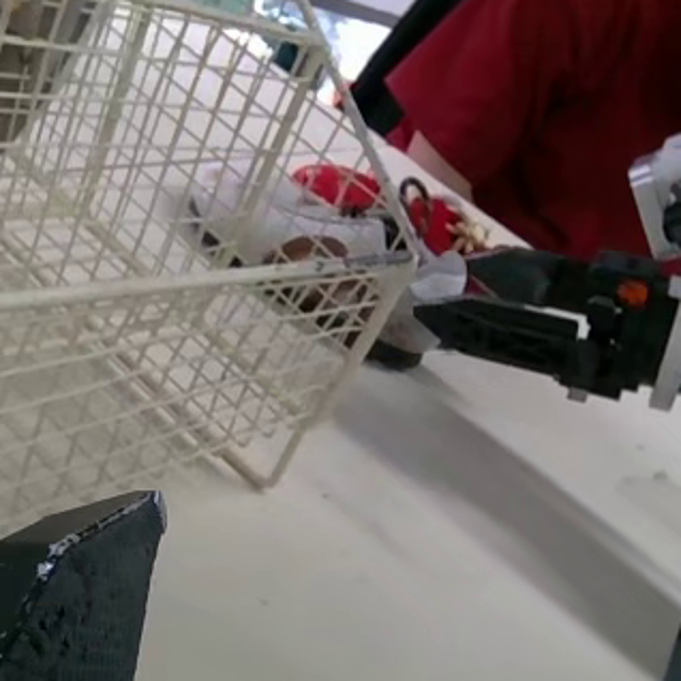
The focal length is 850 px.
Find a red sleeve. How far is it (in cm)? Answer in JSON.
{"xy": [504, 54], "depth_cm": 88.3}
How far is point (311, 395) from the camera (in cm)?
31.5
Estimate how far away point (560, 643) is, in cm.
33.2
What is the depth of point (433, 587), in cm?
31.9
